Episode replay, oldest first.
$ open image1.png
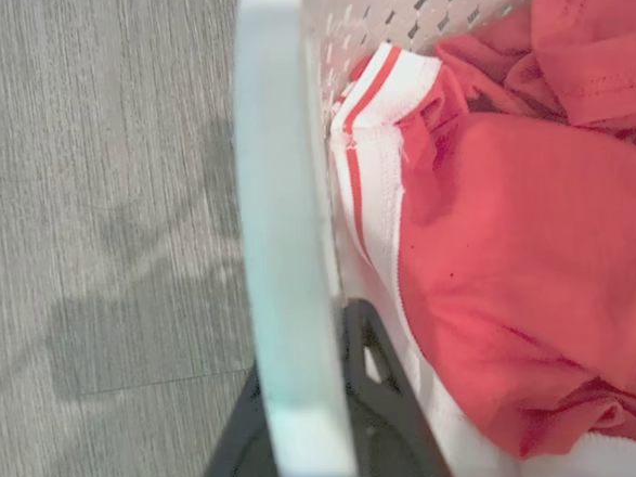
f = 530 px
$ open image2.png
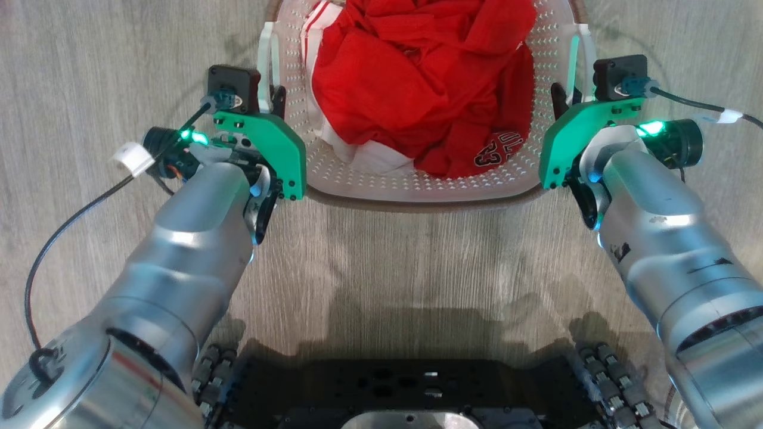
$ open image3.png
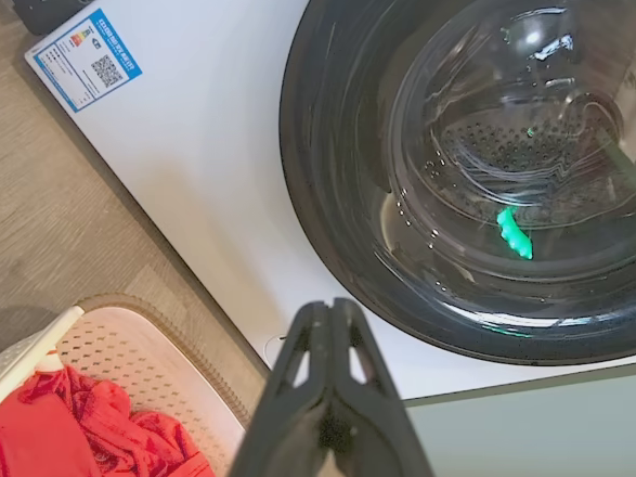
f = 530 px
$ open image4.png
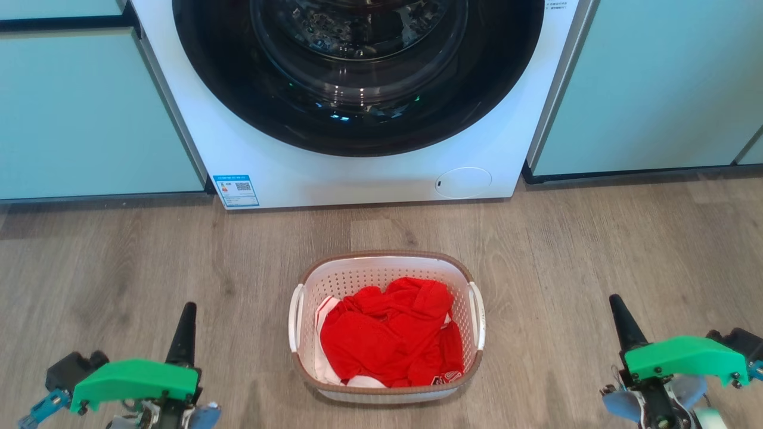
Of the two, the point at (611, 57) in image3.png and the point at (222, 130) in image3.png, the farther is the point at (222, 130) in image3.png.
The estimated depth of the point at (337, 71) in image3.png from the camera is 17.7 in.
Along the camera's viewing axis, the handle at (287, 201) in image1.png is 2.6 in out.
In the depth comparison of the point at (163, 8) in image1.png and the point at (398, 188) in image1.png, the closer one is the point at (398, 188) in image1.png.
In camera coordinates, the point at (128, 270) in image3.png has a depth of 25.0 in.
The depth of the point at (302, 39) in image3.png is 17.2 in.
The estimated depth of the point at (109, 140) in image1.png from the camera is 9.4 in.
